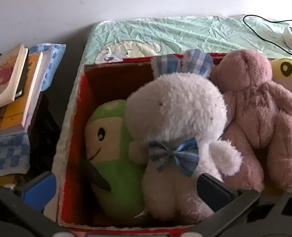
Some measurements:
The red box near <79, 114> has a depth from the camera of 218 millimeters.
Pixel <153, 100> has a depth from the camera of 150 millimeters.
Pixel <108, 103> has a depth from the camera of 231 millimeters.
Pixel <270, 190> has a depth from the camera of 167 millimeters.
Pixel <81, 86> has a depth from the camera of 232 millimeters.
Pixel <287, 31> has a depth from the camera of 486 millimeters.
